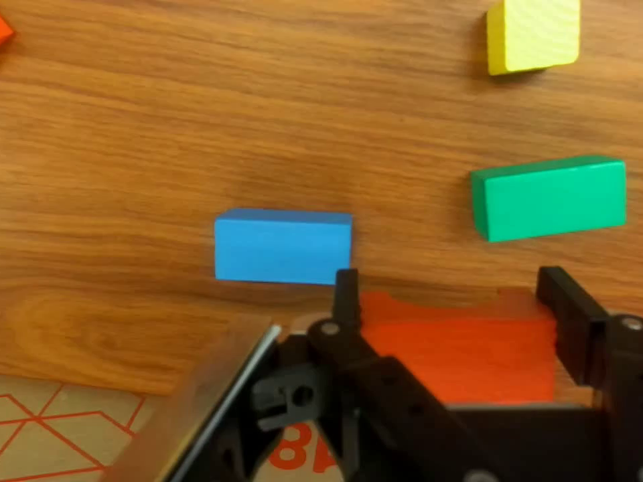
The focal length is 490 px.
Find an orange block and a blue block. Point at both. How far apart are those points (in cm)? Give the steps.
Orange block: at (467, 358), depth ≈ 15.0 cm
Blue block: at (283, 248), depth ≈ 21.5 cm
Difference across the image ≈ 7.5 cm
Depth difference = 21.5 - 15.0 = 6.5 cm
Distance = √(difference across the image² + depth difference²) = √(7.5² + 6.5²) = 9.9 cm
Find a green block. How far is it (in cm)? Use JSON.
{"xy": [555, 197], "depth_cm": 21.4}
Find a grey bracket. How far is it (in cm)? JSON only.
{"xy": [274, 404], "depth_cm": 11.4}
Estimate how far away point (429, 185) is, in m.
0.24
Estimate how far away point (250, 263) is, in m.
0.22
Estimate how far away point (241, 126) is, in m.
0.23
